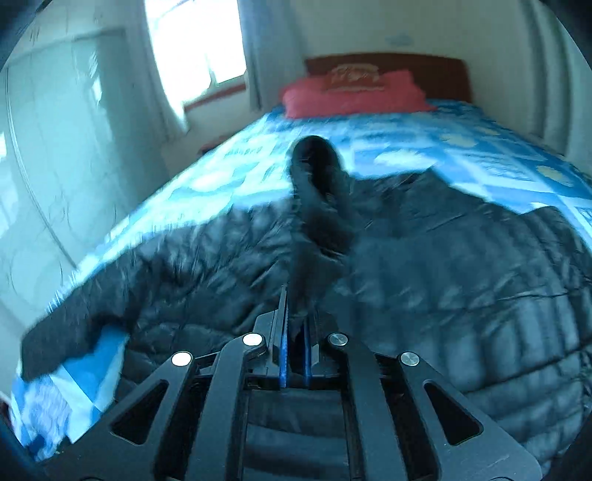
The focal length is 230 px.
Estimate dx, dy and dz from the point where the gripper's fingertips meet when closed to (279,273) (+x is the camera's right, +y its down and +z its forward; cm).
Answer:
(-1.8, -0.5, 9.2)

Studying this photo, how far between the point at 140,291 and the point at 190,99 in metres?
2.057

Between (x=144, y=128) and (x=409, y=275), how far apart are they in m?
2.440

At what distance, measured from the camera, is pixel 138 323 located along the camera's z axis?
0.184m

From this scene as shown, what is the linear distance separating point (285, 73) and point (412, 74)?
0.831 m

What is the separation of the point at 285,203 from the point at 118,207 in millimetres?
1939

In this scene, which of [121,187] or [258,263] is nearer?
[258,263]

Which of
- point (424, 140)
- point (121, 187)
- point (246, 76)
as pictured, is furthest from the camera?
point (121, 187)

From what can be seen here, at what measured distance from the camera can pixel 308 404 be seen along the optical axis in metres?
0.120

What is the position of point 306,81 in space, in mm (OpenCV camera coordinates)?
(60, -943, 1122)

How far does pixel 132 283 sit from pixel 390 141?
0.636m

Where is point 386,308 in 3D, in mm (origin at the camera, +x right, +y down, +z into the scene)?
(74, 55, 171)

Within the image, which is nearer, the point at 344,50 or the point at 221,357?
the point at 221,357

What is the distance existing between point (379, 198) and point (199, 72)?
206.8cm

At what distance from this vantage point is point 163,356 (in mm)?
162

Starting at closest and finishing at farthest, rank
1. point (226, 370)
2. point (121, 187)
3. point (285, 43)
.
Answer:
point (226, 370) → point (285, 43) → point (121, 187)

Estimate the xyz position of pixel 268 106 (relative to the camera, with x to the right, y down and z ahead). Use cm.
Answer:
(-19.3, -91.8, 136.4)

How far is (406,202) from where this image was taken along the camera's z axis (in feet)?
0.901

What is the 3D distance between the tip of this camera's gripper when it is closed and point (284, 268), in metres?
0.097

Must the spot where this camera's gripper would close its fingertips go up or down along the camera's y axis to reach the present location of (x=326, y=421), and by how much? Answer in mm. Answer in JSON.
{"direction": "down", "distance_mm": 76}

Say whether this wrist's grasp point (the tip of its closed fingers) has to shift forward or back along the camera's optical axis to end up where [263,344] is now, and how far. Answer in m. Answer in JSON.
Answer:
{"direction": "back", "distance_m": 0.055}

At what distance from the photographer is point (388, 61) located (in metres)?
1.037

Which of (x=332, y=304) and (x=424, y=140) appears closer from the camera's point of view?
(x=332, y=304)

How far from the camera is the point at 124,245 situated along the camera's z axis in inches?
14.60

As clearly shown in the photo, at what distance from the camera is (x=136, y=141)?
1605 mm

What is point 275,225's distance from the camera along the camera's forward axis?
28.2 cm

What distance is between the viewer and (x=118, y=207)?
151.3 centimetres
